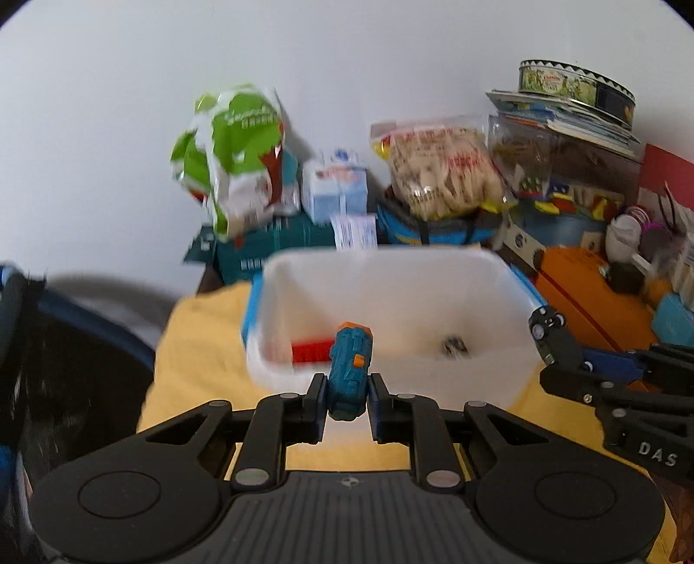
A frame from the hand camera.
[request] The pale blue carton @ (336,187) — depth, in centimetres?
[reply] Its depth is about 53.1 centimetres.
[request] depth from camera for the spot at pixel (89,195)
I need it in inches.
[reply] Somewhere near 22.4 inches.
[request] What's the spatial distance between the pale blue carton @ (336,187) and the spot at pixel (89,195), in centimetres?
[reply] Looks like 61.3 centimetres.
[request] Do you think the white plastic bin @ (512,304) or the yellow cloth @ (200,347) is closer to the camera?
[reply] Closer: the white plastic bin
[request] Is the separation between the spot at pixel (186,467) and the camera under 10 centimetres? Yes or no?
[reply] yes
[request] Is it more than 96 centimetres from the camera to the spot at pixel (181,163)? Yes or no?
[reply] no
